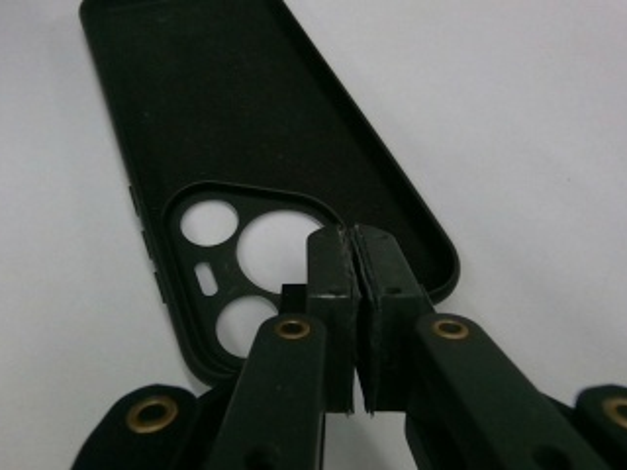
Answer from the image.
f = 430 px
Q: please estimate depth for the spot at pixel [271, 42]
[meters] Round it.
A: around 0.17 m
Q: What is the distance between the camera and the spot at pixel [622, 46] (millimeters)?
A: around 192 mm
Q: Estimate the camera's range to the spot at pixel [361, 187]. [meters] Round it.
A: around 0.14 m
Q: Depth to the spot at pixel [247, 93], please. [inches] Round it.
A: around 6 in
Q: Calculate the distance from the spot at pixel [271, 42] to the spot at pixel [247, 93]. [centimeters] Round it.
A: around 3 cm
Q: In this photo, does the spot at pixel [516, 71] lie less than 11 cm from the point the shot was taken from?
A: no
